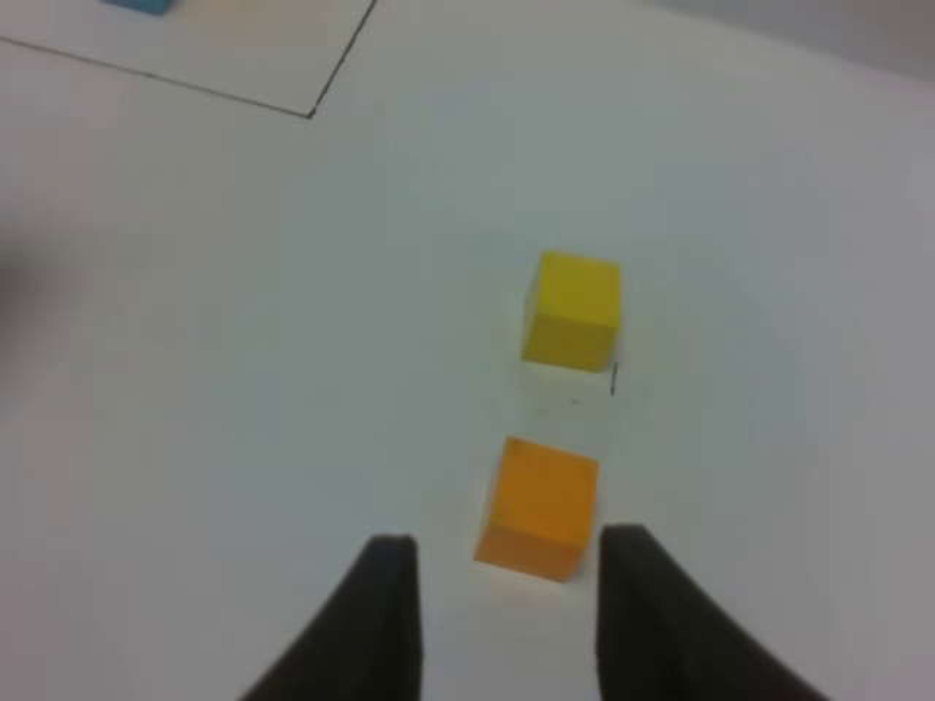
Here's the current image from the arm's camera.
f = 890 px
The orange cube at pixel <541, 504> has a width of 41 millimeters.
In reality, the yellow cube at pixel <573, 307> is 44 millimeters wide.
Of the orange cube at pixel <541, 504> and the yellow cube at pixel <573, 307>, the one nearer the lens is the orange cube.
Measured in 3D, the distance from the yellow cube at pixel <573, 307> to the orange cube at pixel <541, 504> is 105 millimeters.
